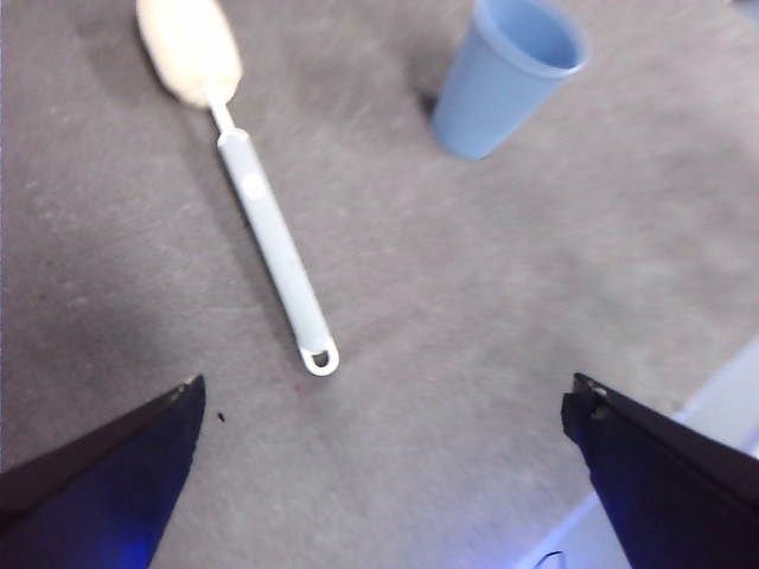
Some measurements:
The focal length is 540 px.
Query: Sweeping your eyes across from the left edge, would the cup be seen after or before the midpoint?
Result: after
Query: Were the cup exchanged with an item placed at the very middle of the picture, in which direction, right or left, would the cup be carried?
Result: left
